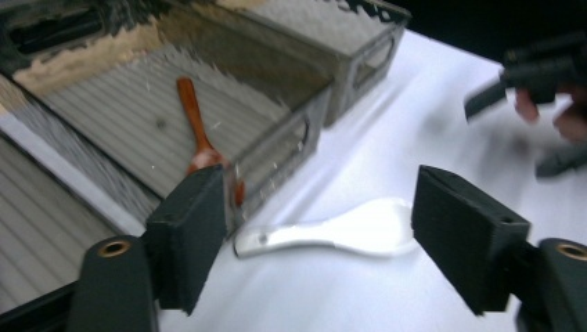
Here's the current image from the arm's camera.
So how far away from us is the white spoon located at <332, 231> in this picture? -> About 0.215 m.
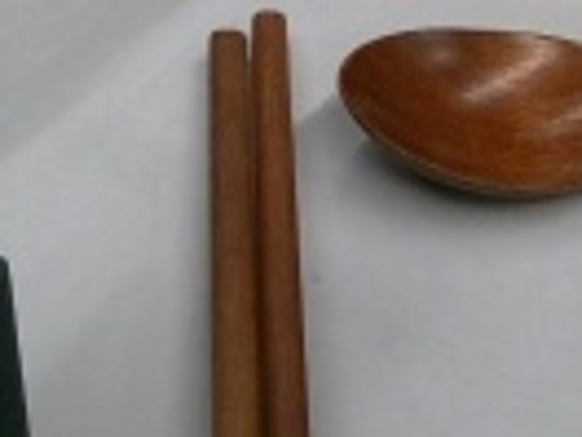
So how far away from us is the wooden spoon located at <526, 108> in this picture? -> About 0.179 m.
